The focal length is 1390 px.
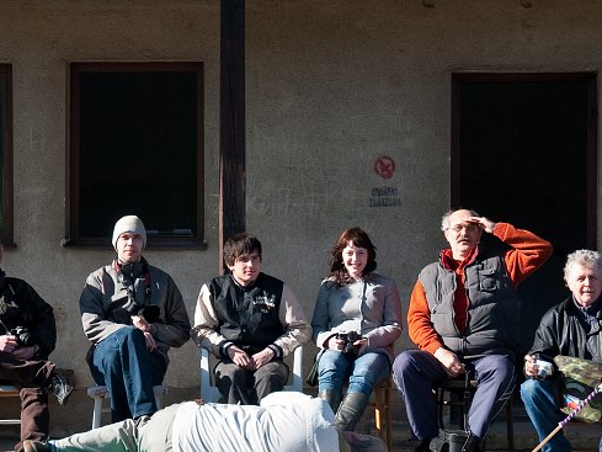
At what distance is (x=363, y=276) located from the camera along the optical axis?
315 inches

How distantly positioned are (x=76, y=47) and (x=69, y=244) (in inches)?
49.8

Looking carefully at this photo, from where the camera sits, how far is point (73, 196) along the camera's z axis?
903 centimetres

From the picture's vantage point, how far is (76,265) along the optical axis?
896 cm

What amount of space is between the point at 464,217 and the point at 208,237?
1.87m

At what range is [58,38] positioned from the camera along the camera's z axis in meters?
8.93

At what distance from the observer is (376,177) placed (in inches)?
345

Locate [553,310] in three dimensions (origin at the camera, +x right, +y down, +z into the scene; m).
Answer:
(1.37, 0.46, 7.49)

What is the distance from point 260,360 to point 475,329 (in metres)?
1.20

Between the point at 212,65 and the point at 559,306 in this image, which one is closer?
the point at 559,306

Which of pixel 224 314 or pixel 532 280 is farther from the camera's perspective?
pixel 532 280

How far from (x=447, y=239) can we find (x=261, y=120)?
4.92 ft

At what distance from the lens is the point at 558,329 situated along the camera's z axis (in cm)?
746

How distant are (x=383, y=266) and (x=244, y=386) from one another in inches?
63.8

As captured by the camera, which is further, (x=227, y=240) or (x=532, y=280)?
(x=532, y=280)

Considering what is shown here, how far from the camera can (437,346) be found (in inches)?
302

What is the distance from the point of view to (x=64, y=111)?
29.3ft

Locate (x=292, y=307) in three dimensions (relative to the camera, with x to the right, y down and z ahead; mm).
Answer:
(-48, 456, 7788)

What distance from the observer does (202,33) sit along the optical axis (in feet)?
29.0

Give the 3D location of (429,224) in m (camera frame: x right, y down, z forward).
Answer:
(0.81, -0.01, 8.77)

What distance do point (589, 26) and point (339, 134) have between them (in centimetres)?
171
